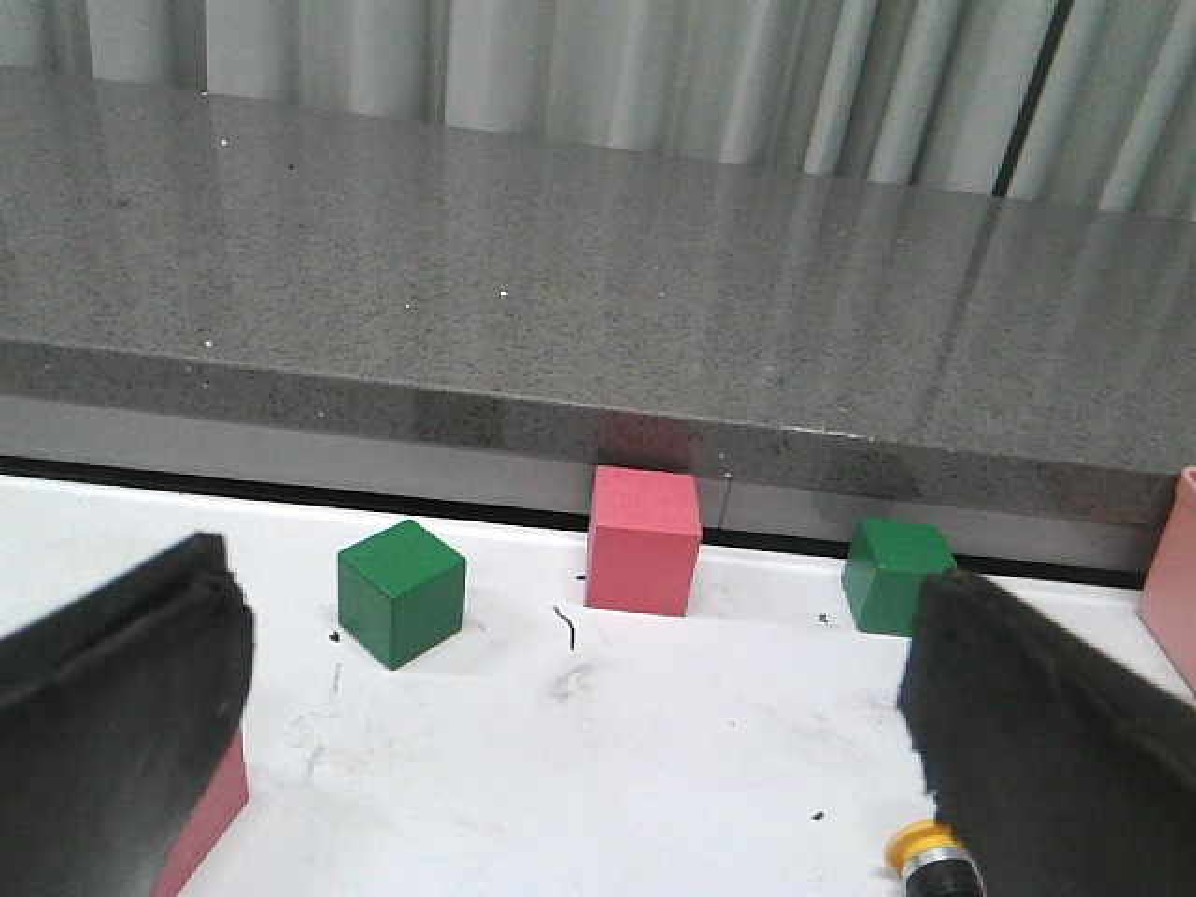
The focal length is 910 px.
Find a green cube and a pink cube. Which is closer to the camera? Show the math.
Green cube: pixel (400, 580), depth ≈ 45.9 cm
Pink cube: pixel (645, 522), depth ≈ 50.6 cm
Compare the depths: 45.9 < 50.6
Closer: green cube
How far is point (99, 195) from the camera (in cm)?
74.1
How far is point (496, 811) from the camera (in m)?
0.407
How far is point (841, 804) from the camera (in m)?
0.432
